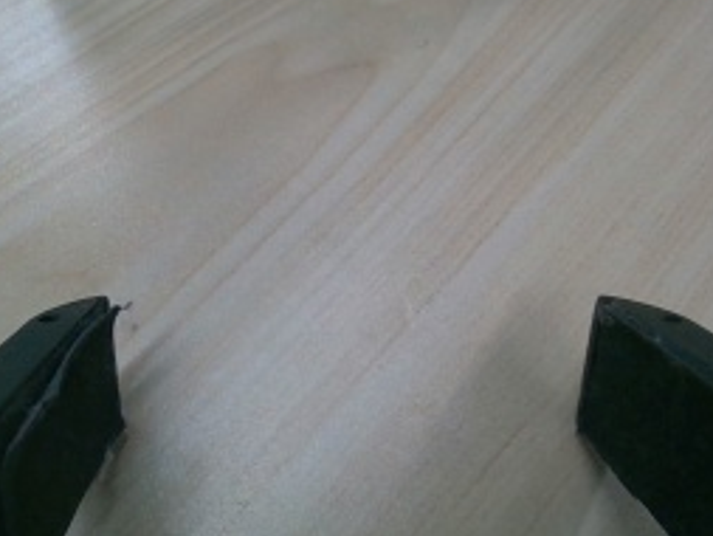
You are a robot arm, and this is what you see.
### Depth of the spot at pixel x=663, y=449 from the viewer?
75 millimeters or so.

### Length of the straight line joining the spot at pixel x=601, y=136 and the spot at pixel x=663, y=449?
The distance is about 87 millimeters.

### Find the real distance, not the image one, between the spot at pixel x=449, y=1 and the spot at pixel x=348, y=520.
It's about 131 millimeters.

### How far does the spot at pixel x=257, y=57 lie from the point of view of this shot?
About 148 millimeters.

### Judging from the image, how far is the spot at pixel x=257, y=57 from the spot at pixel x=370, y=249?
It's about 60 millimeters.

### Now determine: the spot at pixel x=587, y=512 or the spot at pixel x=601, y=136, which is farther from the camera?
I'd go with the spot at pixel x=601, y=136.

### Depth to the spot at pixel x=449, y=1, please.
It's about 165 millimeters away.

